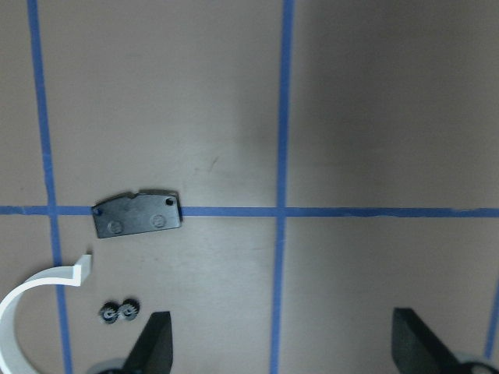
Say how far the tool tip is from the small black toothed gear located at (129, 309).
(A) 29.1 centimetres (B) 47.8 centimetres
(A)
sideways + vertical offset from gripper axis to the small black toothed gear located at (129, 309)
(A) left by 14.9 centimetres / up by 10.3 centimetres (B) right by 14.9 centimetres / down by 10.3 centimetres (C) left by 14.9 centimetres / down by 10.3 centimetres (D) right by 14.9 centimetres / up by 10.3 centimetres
(C)
